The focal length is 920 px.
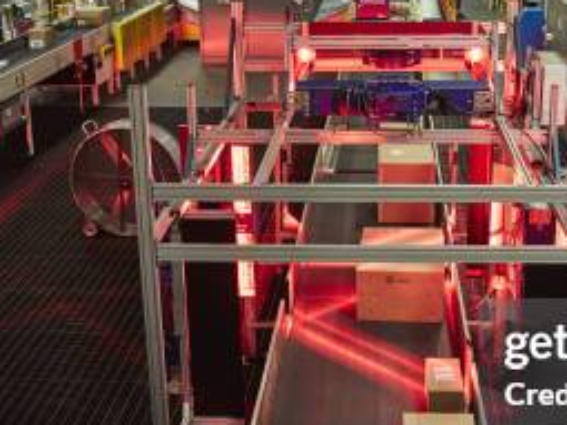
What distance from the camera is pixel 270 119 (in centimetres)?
1072

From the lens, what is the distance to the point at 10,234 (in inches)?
456

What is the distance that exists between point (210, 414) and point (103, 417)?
0.92 m

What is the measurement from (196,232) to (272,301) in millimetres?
2962

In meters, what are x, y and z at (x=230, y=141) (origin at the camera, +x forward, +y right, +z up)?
(6.23, -0.35, 0.48)

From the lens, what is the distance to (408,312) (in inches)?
269

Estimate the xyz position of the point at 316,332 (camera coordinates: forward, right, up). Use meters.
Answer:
(6.73, 0.25, -0.87)

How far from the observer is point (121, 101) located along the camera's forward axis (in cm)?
1858

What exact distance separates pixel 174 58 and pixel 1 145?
8.03 meters

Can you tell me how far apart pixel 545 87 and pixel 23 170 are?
9695mm

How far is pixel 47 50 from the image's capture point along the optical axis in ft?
50.8

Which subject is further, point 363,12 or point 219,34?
point 219,34

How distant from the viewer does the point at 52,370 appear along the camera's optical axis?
8.28 meters

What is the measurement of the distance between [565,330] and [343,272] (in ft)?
6.22

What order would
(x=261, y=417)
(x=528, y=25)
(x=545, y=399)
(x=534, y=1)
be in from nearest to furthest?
(x=261, y=417), (x=545, y=399), (x=528, y=25), (x=534, y=1)

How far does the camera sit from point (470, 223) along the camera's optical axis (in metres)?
8.81

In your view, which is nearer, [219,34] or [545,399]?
[545,399]

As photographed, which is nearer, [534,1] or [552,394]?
[552,394]

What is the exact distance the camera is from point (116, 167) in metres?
9.48

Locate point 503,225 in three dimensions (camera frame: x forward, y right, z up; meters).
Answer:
(7.29, 1.77, -0.11)

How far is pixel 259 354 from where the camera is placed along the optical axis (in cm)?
833

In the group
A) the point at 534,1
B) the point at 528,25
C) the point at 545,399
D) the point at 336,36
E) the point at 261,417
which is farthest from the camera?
the point at 534,1

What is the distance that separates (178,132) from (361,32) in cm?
675
